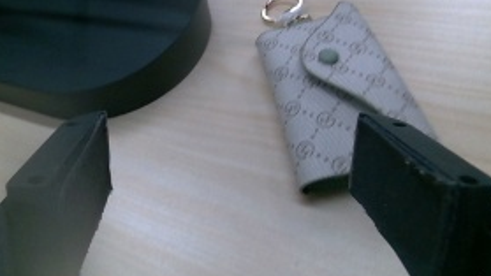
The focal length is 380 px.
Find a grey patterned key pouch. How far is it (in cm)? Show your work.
Location: (333, 76)
Opposite edges: (281, 114), (384, 56)
Apparent span = √((384 − 281)² + (114 − 56)²) = 118 px
Real span ≈ 6.1 cm
Depth = focal length × real span ÷ apparent span = 380 × 6.1 ÷ 118 = 19.6 cm
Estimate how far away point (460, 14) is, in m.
0.235
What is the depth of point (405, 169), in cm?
7.9
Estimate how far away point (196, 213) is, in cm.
19.3
